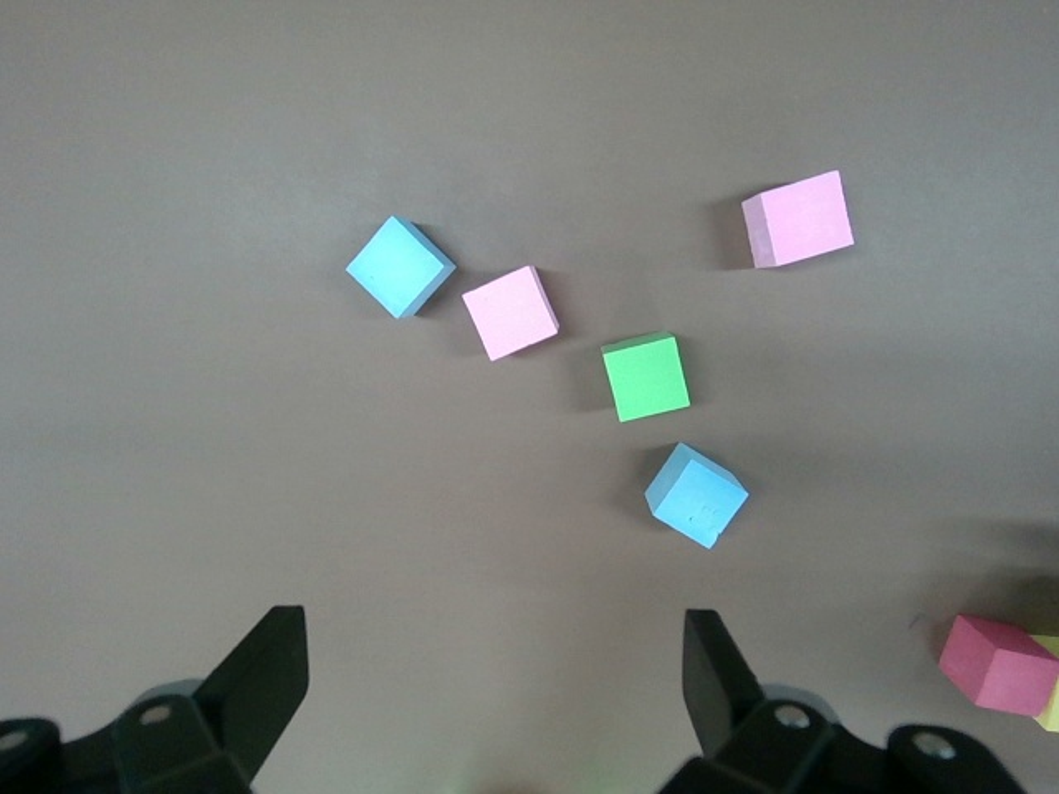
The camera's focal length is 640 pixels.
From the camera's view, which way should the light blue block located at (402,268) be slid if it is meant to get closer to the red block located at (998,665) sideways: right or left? right
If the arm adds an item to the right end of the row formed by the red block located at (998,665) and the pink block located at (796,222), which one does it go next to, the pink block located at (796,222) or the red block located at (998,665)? the red block
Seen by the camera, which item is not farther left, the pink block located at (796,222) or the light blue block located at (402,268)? the pink block
